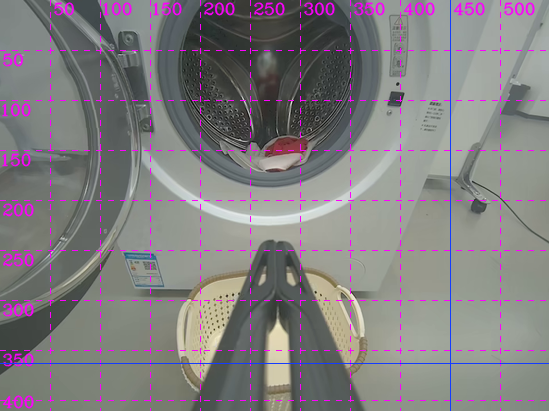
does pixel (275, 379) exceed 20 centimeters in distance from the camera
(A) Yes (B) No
A
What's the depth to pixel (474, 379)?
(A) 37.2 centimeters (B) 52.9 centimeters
B
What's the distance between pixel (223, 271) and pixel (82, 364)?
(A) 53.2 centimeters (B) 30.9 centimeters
B
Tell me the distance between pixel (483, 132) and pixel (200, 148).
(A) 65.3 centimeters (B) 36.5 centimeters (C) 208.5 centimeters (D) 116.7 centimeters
D
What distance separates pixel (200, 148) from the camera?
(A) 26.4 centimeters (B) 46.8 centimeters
B
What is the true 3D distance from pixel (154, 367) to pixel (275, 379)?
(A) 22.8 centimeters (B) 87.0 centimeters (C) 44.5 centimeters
A
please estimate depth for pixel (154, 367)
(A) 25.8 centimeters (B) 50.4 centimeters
B
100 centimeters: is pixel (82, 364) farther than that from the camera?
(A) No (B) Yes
A
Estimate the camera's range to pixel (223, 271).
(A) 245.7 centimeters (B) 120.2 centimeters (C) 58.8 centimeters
C
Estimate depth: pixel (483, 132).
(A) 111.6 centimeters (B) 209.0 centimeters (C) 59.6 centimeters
A
